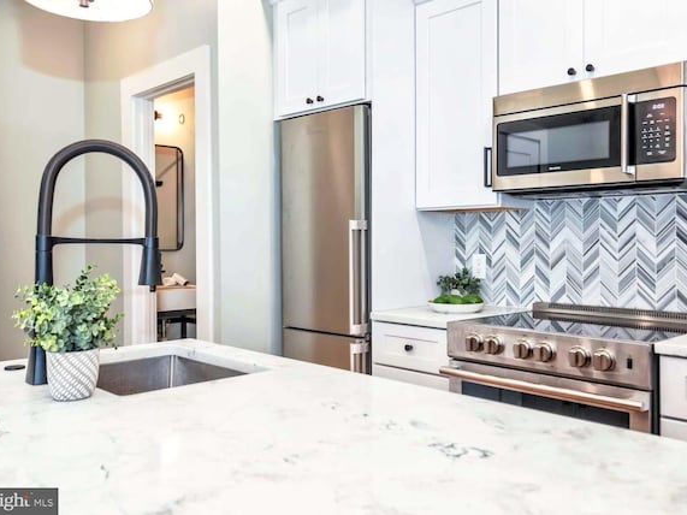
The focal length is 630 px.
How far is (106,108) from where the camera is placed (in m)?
4.02

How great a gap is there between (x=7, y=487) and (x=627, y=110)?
2244mm

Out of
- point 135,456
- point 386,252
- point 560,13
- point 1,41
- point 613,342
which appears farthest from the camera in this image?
point 1,41

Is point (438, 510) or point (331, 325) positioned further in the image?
point (331, 325)

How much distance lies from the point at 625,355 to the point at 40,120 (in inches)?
142

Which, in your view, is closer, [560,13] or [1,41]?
[560,13]

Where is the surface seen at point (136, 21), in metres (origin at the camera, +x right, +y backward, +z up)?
(-1.21, -3.73, 1.38)

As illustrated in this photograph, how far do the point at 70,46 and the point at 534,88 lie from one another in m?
3.06

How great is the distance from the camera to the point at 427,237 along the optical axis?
322 cm

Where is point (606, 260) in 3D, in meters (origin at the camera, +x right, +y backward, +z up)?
(1.17, -2.79, -0.01)

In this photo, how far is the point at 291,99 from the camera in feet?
10.8

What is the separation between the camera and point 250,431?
1.09m

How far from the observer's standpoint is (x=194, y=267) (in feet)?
16.7

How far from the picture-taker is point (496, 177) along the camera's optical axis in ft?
8.92

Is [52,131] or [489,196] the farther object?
[52,131]

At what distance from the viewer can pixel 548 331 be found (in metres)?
2.33

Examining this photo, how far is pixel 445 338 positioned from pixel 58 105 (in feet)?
9.72

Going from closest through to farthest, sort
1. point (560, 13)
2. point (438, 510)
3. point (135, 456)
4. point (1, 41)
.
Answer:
point (438, 510) < point (135, 456) < point (560, 13) < point (1, 41)

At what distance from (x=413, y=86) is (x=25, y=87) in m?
2.44

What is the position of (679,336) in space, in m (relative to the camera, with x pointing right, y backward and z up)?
(1.15, -2.14, -0.27)

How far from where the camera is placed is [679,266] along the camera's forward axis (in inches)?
101

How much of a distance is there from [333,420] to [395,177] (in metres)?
2.02

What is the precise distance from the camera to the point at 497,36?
2.73m
